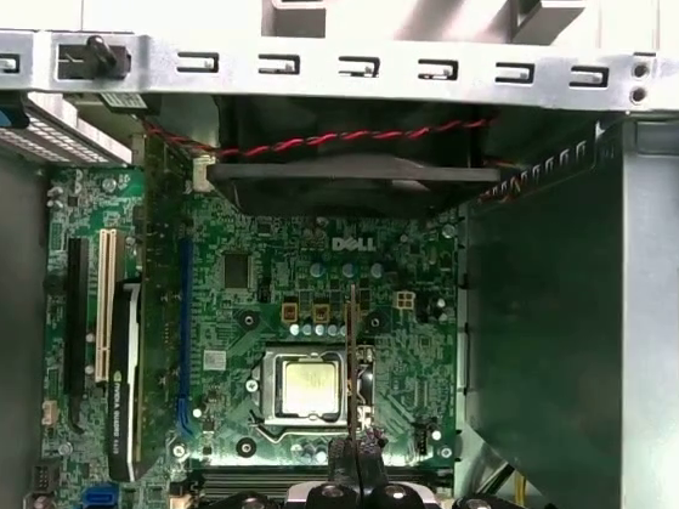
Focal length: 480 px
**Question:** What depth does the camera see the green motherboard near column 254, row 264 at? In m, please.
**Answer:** The camera is separated from the green motherboard near column 254, row 264 by 0.284 metres.

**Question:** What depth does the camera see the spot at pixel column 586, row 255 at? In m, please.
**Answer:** The camera is separated from the spot at pixel column 586, row 255 by 0.172 metres.

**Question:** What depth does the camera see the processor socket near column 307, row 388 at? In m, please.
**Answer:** The camera is separated from the processor socket near column 307, row 388 by 0.277 metres.

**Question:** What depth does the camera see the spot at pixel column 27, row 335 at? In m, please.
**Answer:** The camera is separated from the spot at pixel column 27, row 335 by 0.257 metres.

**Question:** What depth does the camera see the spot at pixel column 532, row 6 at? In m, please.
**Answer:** The camera is separated from the spot at pixel column 532, row 6 by 0.301 metres.

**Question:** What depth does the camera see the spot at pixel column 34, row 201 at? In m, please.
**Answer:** The camera is separated from the spot at pixel column 34, row 201 by 0.268 metres.

